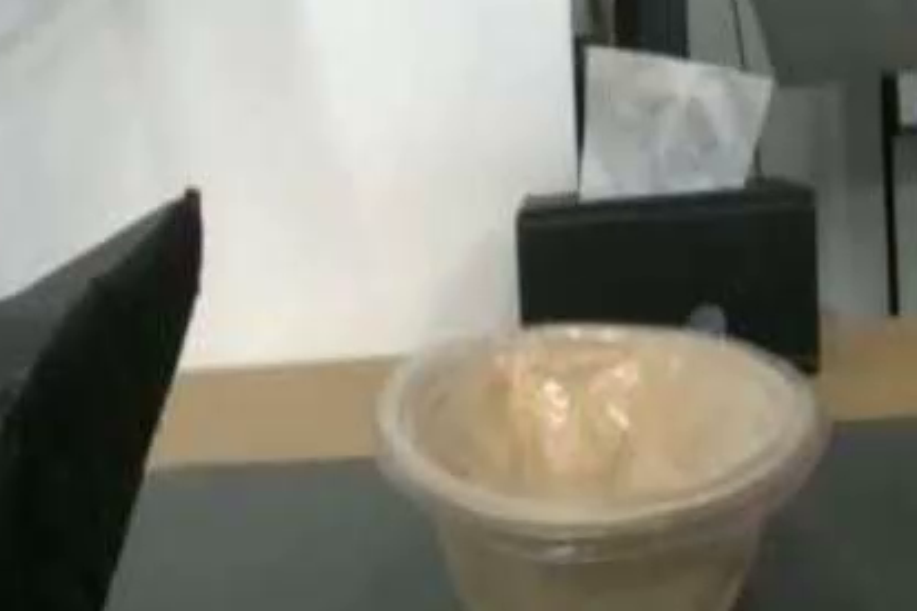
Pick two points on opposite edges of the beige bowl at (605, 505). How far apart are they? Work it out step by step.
True span ≈ 13.5 cm
Endpoints: (388, 388), (744, 580)
Span in the image = √((744 - 388)² + (580 - 388)²) = 404 px
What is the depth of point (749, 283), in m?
0.721
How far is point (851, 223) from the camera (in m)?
2.953
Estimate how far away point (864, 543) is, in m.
0.454
